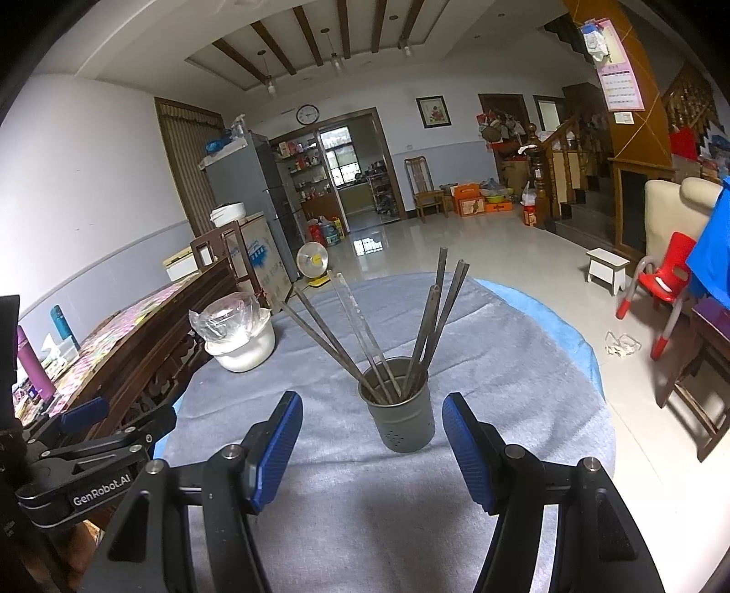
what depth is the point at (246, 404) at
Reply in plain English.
The camera is 0.48 meters from the point at (246, 404).

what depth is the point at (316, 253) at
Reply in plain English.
The camera is 2.58 meters from the point at (316, 253).

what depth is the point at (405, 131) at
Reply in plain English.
The camera is 3.64 meters from the point at (405, 131).

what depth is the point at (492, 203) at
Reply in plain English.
The camera is 3.53 meters from the point at (492, 203).

